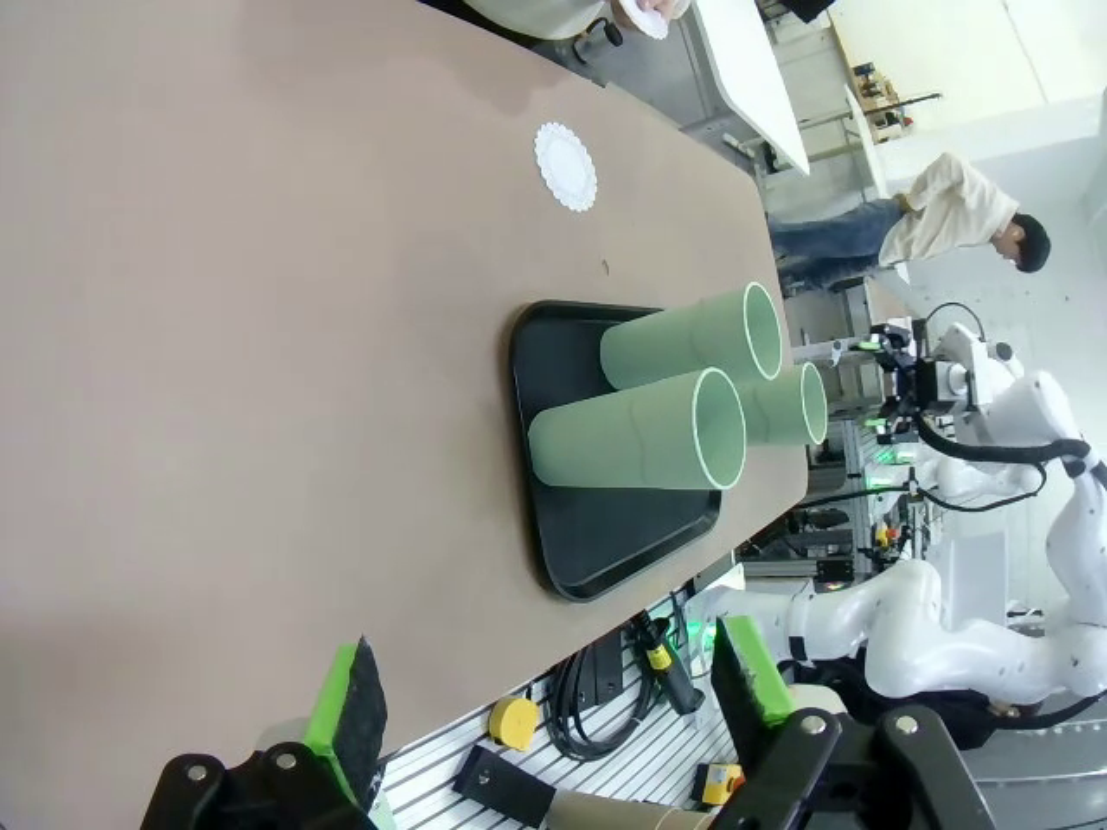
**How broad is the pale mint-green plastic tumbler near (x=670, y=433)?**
0.071 m.

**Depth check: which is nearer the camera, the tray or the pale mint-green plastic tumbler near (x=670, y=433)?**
The pale mint-green plastic tumbler.

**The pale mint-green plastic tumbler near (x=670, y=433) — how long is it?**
0.169 m.

